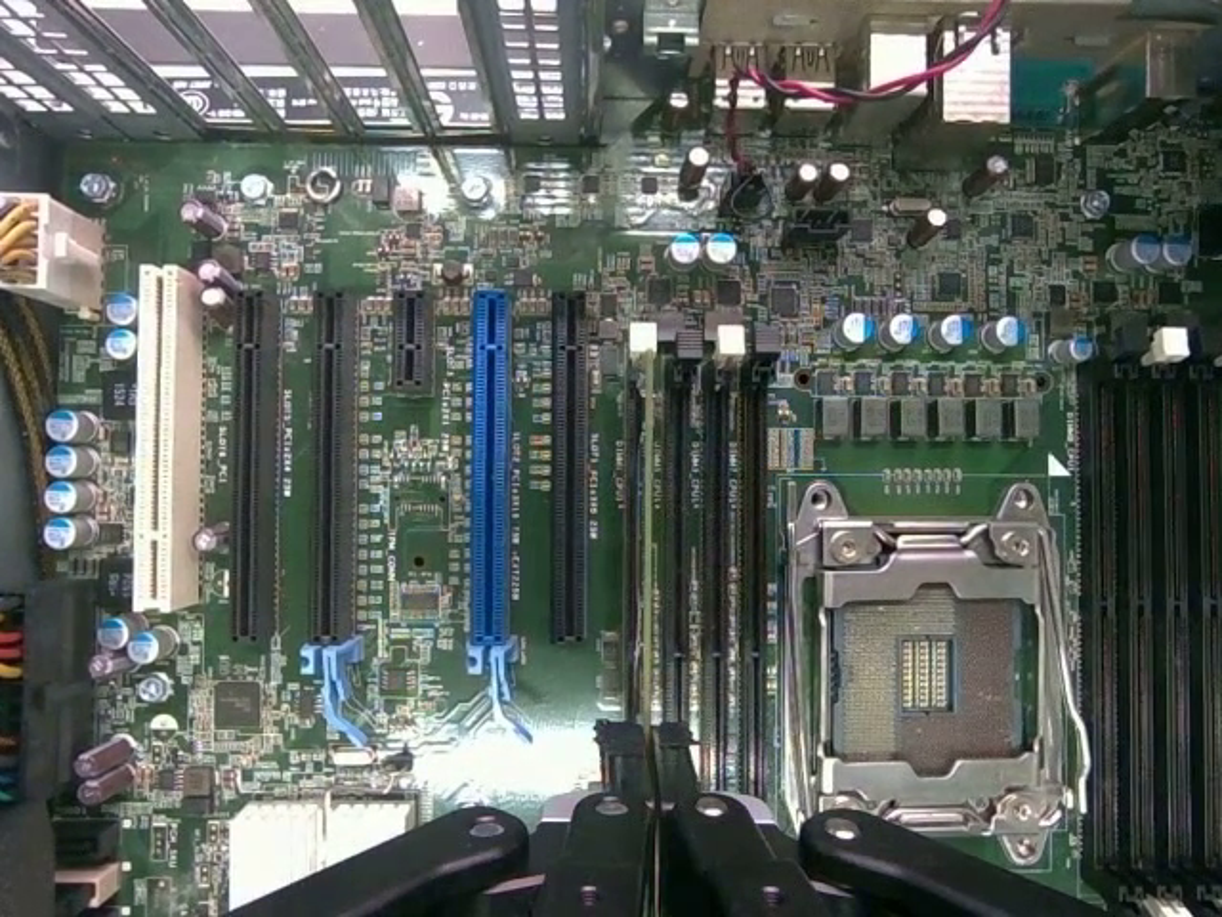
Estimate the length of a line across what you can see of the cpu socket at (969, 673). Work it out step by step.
Real span ~ 8.0 cm
Edges: (783, 672), (1073, 674)
Apparent span = sqrt((1073 - 783)**2 + (674 - 672)**2) = 290 px
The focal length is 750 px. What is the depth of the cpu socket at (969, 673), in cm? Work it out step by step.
Distance from the camera = focal length * real span / apparent span = 750 * 8.0 / 290 = 20.7 cm
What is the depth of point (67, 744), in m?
0.185
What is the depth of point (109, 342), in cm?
19.3
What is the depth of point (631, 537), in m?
0.203
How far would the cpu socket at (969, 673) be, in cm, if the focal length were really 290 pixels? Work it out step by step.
Distance from the camera = focal length * real span / apparent span = 290 * 8.0 / 290 = 8.0 cm
